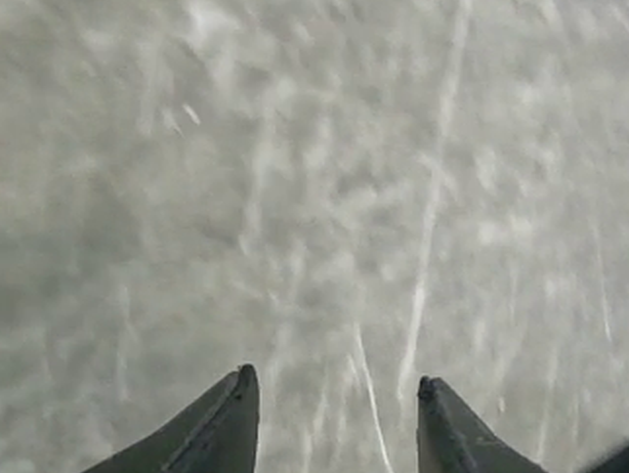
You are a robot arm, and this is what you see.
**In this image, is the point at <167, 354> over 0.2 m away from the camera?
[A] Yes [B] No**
[A]

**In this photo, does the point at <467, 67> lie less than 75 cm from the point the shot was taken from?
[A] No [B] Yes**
[B]

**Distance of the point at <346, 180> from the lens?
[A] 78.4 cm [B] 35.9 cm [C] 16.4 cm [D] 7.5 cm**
[B]

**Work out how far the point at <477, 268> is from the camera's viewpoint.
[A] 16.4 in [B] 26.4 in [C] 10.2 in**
[A]

